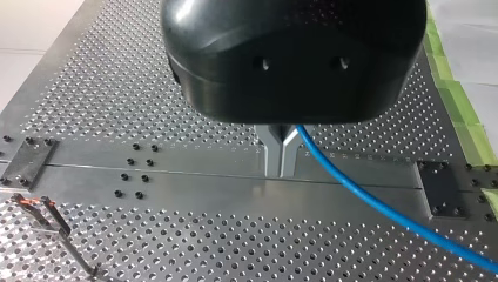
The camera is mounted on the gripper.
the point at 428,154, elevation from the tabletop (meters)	0.00
